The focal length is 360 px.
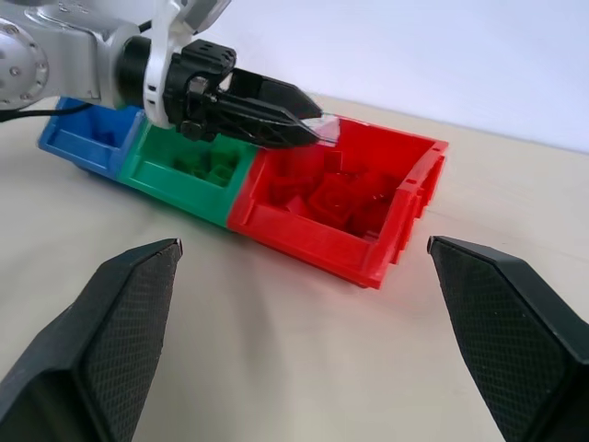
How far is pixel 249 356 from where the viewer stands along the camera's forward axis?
0.220 metres

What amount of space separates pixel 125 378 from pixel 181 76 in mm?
206

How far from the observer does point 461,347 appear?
85 millimetres

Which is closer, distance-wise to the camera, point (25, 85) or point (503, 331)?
point (503, 331)

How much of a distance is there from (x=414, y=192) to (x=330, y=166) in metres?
0.103

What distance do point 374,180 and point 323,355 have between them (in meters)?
0.178

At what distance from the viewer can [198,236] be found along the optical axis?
321 millimetres

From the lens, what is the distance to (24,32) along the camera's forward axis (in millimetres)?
212

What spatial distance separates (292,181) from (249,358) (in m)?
0.155

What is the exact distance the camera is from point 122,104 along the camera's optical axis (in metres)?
0.262

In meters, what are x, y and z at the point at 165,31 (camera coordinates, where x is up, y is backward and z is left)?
(0.114, -0.219, 0.075)

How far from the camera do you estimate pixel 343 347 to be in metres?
0.230

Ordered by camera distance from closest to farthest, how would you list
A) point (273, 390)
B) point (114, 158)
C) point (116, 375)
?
1. point (116, 375)
2. point (273, 390)
3. point (114, 158)

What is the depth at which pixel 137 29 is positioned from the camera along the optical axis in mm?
249

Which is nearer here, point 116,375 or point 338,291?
point 116,375

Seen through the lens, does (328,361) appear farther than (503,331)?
Yes

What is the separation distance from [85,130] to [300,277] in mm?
287

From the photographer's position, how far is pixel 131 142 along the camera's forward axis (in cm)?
32.2

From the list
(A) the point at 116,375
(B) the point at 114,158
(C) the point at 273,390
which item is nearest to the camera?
(A) the point at 116,375

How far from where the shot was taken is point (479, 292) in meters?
0.078

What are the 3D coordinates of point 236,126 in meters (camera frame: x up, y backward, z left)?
(0.064, -0.249, 0.035)

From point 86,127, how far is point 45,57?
0.589 feet

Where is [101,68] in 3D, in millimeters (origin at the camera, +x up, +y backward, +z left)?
(99, -236, 122)
